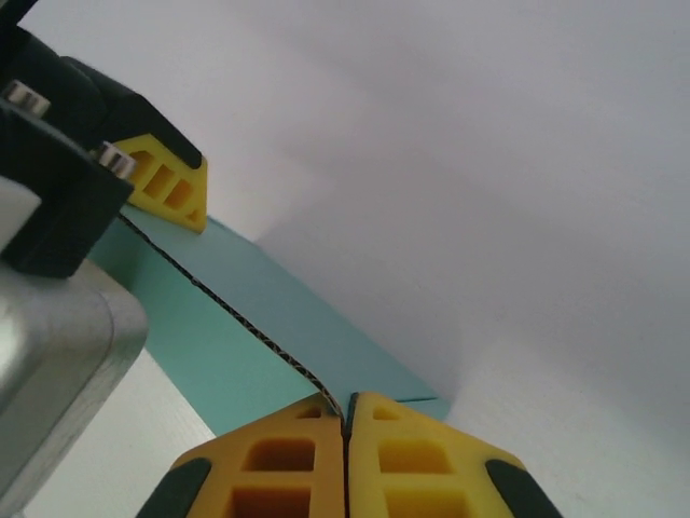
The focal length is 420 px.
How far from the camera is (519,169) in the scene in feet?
0.744

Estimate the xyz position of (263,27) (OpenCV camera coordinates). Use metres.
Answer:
(-0.066, -0.180, 0.327)

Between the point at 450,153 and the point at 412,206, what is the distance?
0.038m

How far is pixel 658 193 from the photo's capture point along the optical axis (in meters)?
0.201

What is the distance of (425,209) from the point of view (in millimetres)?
238

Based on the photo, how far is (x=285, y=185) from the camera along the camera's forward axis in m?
0.276

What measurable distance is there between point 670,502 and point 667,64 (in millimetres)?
208

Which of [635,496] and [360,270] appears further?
[360,270]

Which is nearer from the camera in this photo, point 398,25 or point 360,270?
point 360,270

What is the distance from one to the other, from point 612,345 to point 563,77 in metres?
0.148

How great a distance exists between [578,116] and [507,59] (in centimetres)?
5.6

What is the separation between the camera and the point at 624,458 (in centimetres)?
17.6

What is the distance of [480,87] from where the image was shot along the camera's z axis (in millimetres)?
249

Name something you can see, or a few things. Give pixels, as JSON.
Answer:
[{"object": "box", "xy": [217, 336]}]

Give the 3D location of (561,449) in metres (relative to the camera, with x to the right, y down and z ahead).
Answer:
(0.094, 0.084, 0.184)

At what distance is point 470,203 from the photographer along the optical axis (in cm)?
23.0

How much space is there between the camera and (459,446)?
6.9 cm

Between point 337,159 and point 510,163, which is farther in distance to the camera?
point 337,159
